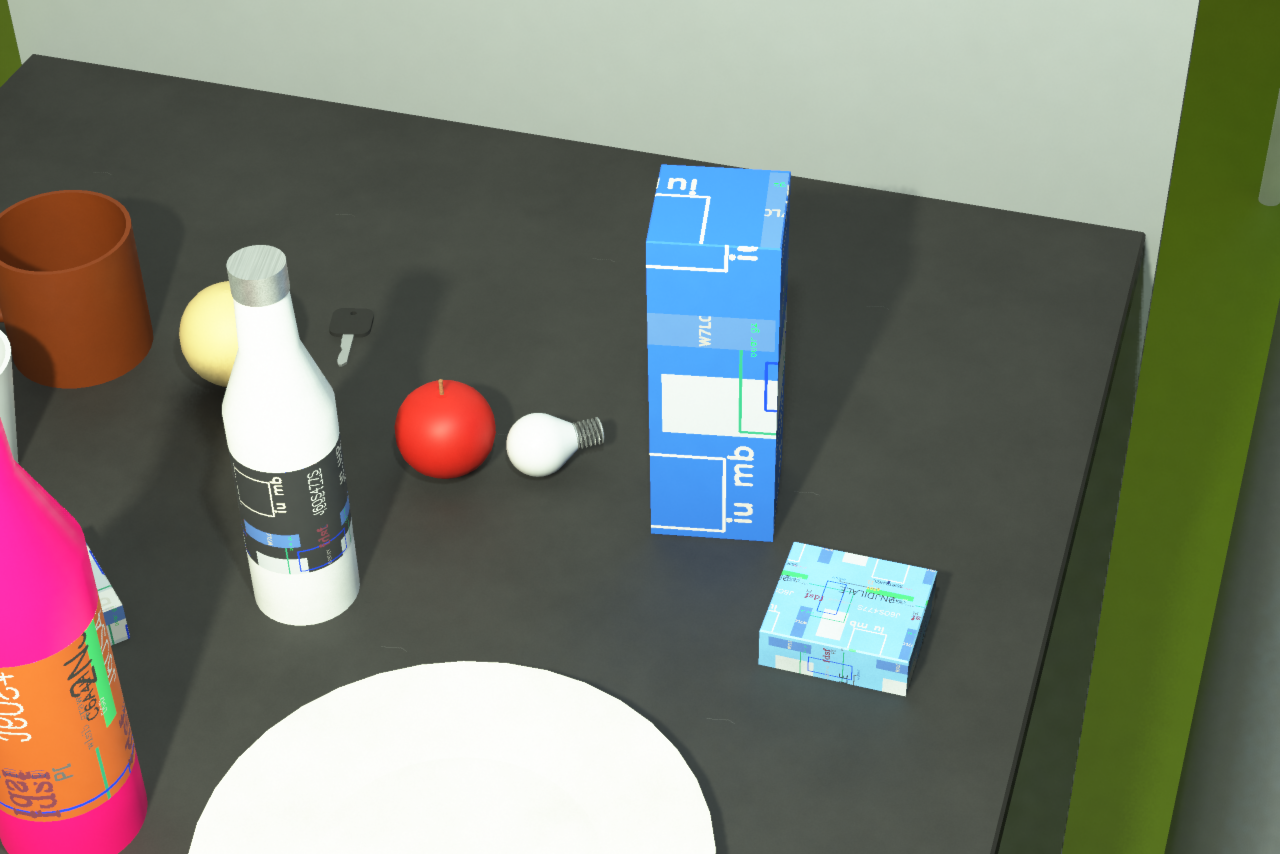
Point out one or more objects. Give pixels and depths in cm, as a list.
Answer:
- box (848, 618): 124.2 cm
- bulb (549, 442): 135.1 cm

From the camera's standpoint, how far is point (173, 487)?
54.08 inches

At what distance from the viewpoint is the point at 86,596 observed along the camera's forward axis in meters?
1.07

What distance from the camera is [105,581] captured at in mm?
1273

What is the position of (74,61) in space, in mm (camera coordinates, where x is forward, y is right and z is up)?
(1745, -432, 279)

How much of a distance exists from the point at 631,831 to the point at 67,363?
1.680 feet

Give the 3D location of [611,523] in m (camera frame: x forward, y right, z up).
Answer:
(1.343, -0.017, -0.057)

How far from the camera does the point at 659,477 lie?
4.282ft

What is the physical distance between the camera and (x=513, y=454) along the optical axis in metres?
1.36

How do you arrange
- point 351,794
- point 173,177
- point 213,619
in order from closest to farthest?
point 351,794 → point 213,619 → point 173,177

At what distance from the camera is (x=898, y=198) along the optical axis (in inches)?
62.57

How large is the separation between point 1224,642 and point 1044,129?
1.305 feet

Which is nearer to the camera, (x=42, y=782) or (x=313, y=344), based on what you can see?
(x=42, y=782)

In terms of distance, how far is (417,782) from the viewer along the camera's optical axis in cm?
119.0

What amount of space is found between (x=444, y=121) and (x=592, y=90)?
0.12 m

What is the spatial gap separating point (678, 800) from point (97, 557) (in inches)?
15.39

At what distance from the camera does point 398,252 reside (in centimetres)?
155.1

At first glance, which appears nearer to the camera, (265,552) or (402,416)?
(265,552)
